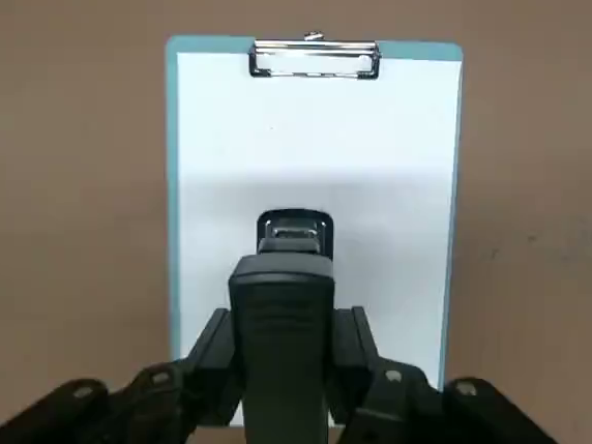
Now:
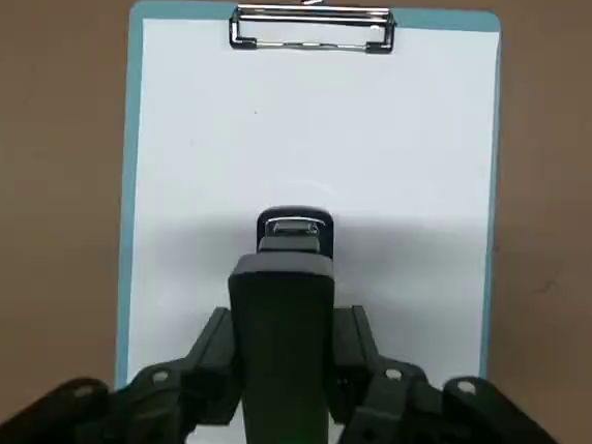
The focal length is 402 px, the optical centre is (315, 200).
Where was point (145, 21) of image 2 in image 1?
[179, 54]
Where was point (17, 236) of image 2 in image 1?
[87, 229]
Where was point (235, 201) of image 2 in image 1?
[258, 198]
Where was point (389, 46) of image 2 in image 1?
[375, 74]
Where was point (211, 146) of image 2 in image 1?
[237, 155]
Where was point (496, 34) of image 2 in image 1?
[459, 63]
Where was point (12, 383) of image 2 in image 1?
[94, 338]
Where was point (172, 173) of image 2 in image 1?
[207, 177]
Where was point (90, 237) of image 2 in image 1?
[145, 228]
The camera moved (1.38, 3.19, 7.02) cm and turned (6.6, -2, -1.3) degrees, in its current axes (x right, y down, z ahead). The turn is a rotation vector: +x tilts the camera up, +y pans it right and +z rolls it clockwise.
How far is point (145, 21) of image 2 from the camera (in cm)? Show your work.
Match in image 1: (179, 54)
Lens distortion: small
Without the rotation = (179, 54) rotated by (-6.6, 2, 1.3) degrees = (201, 103)
Shift in y = 103 − 21 = 82 px
Pixels from centre = 103 − 200 = -97 px
Depth = (focal length × move down − pixels from centre × move ahead) ÷ shift = (402 × 3.19 − (-97) × 7.02) ÷ 82 = (1282.38 − (-680.94)) ÷ 82 = 1963.32 ÷ 82 = 23.9 cm
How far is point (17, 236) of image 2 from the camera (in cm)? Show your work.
Match in image 1: (87, 229)
Lens distortion: small
Without the rotation = (87, 229) rotated by (-6.6, 2, 1.3) degrees = (101, 270)
Shift in x = 101 − 17 = 84 px
Pixels from centre = 101 − 315 = -214 px
Depth = (focal length × move right − pixels from centre × move ahead) ÷ shift = (402 × 1.38 − (-214) × 7.02) ÷ 84 = (554.76 − (-1502.28)) ÷ 84 = 2057.04 ÷ 84 = 24.5 cm
